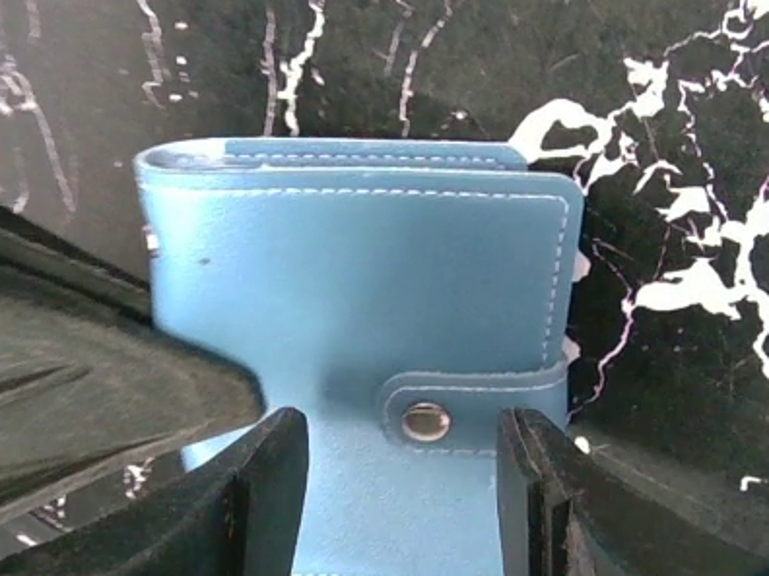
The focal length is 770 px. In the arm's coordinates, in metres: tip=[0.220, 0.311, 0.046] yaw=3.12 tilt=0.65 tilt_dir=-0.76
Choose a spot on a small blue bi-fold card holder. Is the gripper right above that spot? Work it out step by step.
Small blue bi-fold card holder: at (387, 278)
Going straight down, the gripper lands at: (411, 410)
Error right in the image ≈ -0.005 m
Error up in the image ≈ 0.028 m
Image right, in the arm's axes = (cos(yaw), sin(yaw)) = (cos(3.12), sin(3.12)) = (-1.000, 0.022)
Image up, in the arm's axes = (-sin(yaw), cos(yaw)) = (-0.022, -1.000)
Move = error right × image right + error up × image up = -0.005 × (-1.000, 0.022) + 0.028 × (-0.022, -1.000) = (0.004, -0.028) m
Target = tip + move = (0.220, 0.311) + (0.004, -0.028) = (0.224, 0.283) m
Length of the move = √(0.004² + (-0.028)²) = 0.028 m
Lined up (within 0.02 m)? 0.028 ≥ 0.02, so no
